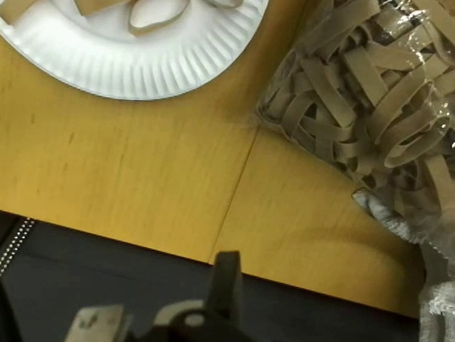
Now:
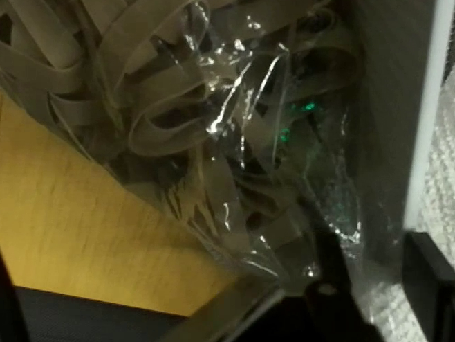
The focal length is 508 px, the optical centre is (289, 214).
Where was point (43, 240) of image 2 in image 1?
[257, 239]
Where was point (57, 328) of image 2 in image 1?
[255, 304]
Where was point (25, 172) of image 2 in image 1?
[257, 193]
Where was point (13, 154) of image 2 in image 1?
[252, 180]
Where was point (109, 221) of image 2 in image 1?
[303, 226]
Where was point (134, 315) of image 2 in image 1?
[307, 297]
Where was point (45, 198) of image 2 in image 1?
[265, 210]
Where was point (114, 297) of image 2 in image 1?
[296, 282]
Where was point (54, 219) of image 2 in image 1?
[267, 225]
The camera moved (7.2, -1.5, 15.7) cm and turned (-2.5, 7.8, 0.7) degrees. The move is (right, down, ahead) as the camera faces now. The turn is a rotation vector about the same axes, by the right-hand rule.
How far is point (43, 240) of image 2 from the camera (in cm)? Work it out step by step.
Same point in image 1: (257, 239)
Lens distortion: small
Corrected for the turn = (257, 239) rotated by (2.5, -7.8, -0.7) degrees = (187, 218)
Parallax in x = 187 - 43 = 144 px
Pixels from centre = 187 - 289 = -102 px
Depth = (focal length * move right - pixels from centre * move ahead) / parallax = (508 * 7.2 - (-102) * 15.7) / 144 = (3657.6 - (-1601.4)) / 144 = 5259 / 144 = 36.5 cm
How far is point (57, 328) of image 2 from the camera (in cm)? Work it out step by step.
Same point in image 1: (255, 304)
Lens distortion: small
Corrected for the turn = (255, 304) rotated by (2.5, -7.8, -0.7) degrees = (186, 284)
Parallax in x = 186 - 57 = 129 px
Pixels from centre = 186 - 289 = -103 px
Depth = (focal length * move right - pixels from centre * move ahead) / parallax = (508 * 7.2 - (-103) * 15.7) / 129 = (3657.6 - (-1617.1)) / 129 = 5274.7 / 129 = 40.9 cm
